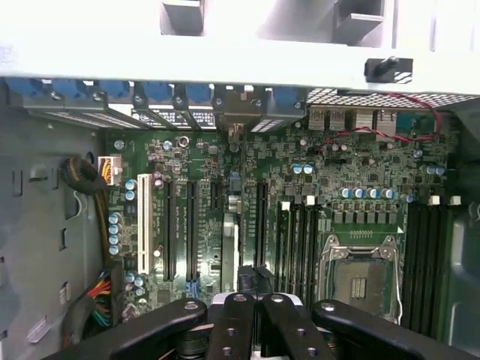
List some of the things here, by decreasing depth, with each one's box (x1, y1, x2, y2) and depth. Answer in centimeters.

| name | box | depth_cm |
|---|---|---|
| black RAM slot | [402, 204, 420, 328] | 27.6 |
| black RAM slot | [305, 209, 319, 310] | 27.2 |
| green motherboard | [106, 119, 458, 322] | 27.2 |
| black RAM slot | [295, 204, 308, 303] | 26.9 |
| blue capacitor | [339, 188, 351, 198] | 26.5 |
| black RAM slot | [255, 183, 268, 267] | 26.4 |
| black RAM slot | [211, 182, 222, 210] | 26.3 |
| blue capacitor | [292, 164, 302, 175] | 26.2 |
| black RAM slot | [186, 181, 199, 281] | 26.1 |
| blue capacitor | [134, 277, 144, 287] | 26.0 |
| black RAM slot | [164, 181, 177, 281] | 26.0 |
| blue capacitor | [125, 272, 135, 284] | 25.9 |
| blue capacitor | [109, 245, 119, 255] | 25.5 |
| blue capacitor | [109, 224, 119, 235] | 25.4 |
| blue capacitor | [109, 235, 119, 245] | 25.4 |
| blue capacitor | [125, 190, 135, 201] | 25.3 |
| blue capacitor | [125, 179, 136, 190] | 25.3 |
| white PCI slot | [137, 174, 153, 274] | 25.1 |
| red wire | [317, 93, 441, 149] | 24.2 |
| black cable bundle | [60, 157, 109, 263] | 19.6 |

